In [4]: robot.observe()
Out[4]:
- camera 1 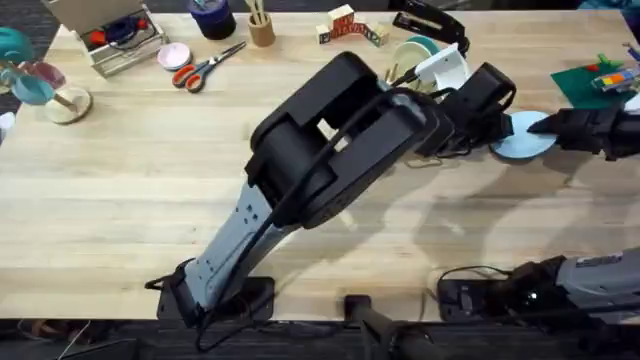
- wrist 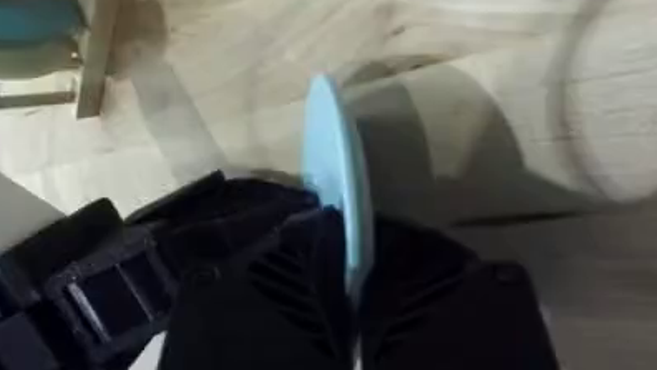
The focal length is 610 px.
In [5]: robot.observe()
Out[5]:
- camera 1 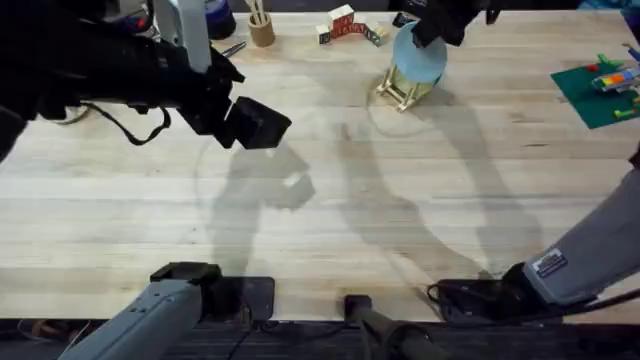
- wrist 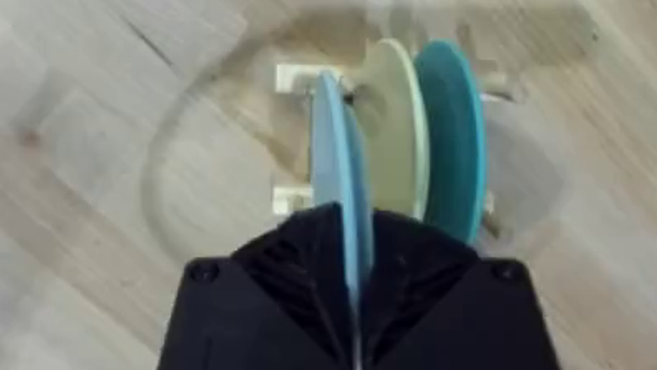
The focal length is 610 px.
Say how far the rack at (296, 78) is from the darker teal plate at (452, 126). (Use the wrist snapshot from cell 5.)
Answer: ~0.105 metres
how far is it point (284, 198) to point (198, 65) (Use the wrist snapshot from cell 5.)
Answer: ~0.086 metres
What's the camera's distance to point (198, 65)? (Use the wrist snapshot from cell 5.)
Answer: ~0.333 metres
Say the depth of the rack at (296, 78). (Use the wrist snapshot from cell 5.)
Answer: ~0.322 metres
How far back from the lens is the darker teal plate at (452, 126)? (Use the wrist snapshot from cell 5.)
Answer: ~0.250 metres
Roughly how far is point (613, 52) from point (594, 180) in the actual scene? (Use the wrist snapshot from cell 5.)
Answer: ~0.076 metres
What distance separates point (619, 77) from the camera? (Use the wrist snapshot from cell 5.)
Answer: ~0.347 metres
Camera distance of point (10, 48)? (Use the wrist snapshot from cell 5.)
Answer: ~0.327 metres
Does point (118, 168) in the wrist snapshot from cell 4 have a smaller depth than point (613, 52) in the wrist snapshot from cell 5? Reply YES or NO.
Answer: NO
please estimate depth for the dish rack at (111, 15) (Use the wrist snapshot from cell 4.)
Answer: ~0.356 metres
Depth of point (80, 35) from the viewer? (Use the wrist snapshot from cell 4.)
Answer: ~0.359 metres
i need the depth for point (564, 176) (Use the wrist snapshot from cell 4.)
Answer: ~0.190 metres
